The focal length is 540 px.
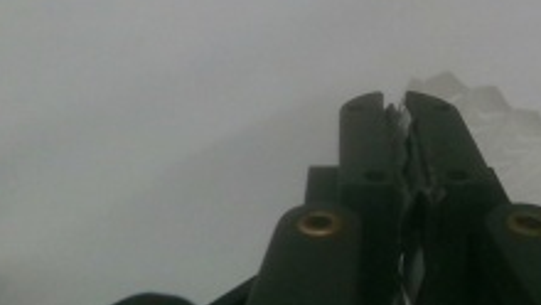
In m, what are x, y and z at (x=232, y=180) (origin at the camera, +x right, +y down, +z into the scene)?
(-0.012, 0.009, 0.181)

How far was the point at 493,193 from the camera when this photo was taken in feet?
0.253

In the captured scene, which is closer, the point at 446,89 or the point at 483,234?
the point at 483,234

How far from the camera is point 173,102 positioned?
20.0cm

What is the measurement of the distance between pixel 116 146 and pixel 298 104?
2.54 inches

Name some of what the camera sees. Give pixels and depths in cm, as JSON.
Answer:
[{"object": "white shuttlecock", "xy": [527, 148], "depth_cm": 17.0}]

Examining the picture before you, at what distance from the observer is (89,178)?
0.619 feet

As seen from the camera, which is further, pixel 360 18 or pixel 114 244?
pixel 360 18

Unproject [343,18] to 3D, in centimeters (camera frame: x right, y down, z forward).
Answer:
(2.9, -5.4, 21.0)

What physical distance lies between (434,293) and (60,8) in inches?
8.01

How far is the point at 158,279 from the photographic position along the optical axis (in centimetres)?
16.9

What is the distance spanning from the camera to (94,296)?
169mm

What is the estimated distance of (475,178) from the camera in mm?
78

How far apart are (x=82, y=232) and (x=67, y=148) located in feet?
0.108

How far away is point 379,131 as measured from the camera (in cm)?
9.5

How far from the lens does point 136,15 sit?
223mm

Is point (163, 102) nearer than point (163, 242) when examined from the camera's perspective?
No
